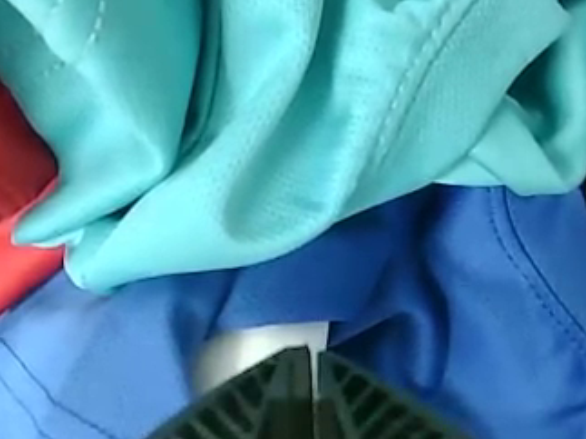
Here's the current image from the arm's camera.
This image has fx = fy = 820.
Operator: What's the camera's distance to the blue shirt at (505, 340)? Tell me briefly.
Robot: In camera coordinates, the blue shirt at (505, 340) has a depth of 0.214 m.
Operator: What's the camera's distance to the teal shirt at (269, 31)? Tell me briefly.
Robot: In camera coordinates, the teal shirt at (269, 31) has a depth of 0.143 m.
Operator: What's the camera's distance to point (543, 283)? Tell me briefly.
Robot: In camera coordinates, point (543, 283) has a depth of 0.211 m.
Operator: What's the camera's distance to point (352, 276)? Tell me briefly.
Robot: In camera coordinates, point (352, 276) has a depth of 0.183 m.
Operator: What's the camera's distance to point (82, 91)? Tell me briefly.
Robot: In camera coordinates, point (82, 91) has a depth of 0.161 m.
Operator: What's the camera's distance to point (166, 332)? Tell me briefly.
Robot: In camera coordinates, point (166, 332) has a depth of 0.157 m.
